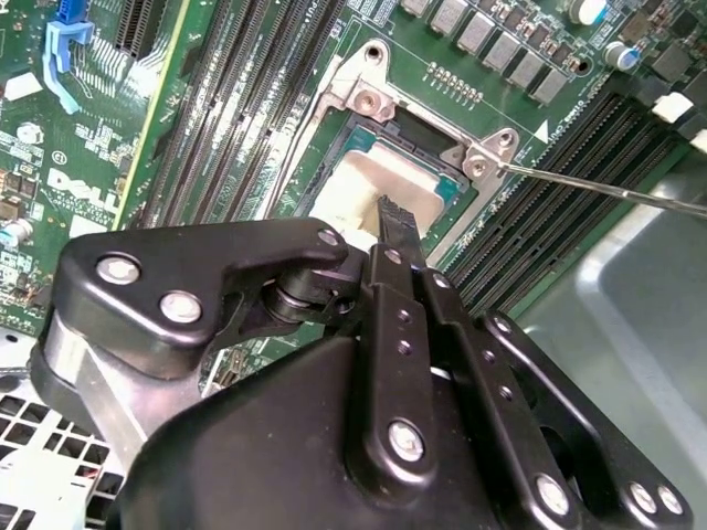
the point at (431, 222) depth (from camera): 16.6 centimetres
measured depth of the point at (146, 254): 7.7 centimetres
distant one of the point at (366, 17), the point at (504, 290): the point at (504, 290)
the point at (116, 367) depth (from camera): 6.9 centimetres
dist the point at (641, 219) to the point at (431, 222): 8.6 centimetres
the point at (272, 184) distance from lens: 16.5 centimetres
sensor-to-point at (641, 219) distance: 17.4 centimetres
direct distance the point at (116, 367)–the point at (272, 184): 10.7 centimetres
